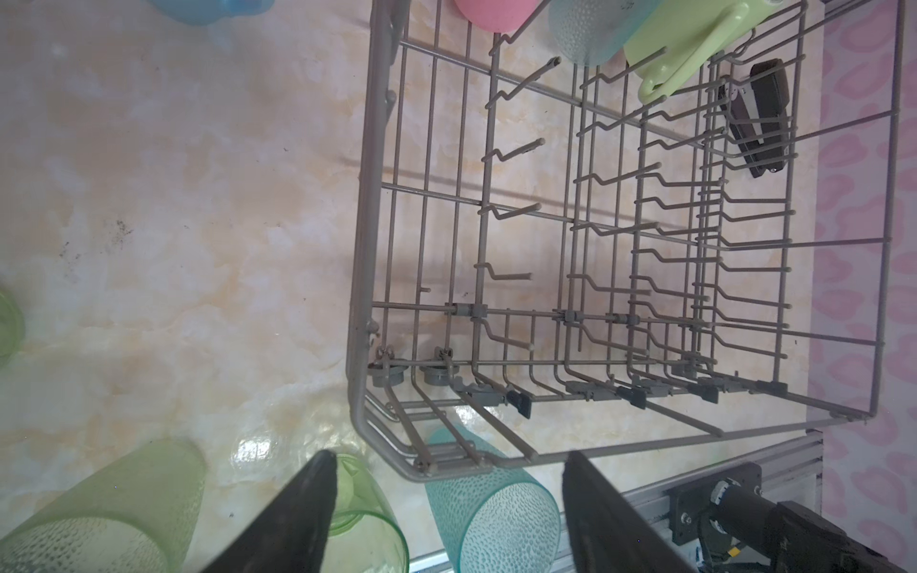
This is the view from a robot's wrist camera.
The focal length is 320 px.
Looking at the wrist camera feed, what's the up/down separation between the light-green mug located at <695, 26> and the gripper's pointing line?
I'd say 15.0 centimetres up.
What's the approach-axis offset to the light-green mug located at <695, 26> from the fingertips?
Around 26.7 centimetres to go.
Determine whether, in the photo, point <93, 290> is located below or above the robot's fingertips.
In the photo, point <93, 290> is above the robot's fingertips.
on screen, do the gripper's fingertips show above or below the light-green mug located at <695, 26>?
In the photo, the gripper's fingertips are below the light-green mug located at <695, 26>.
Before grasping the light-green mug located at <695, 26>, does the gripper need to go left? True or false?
False
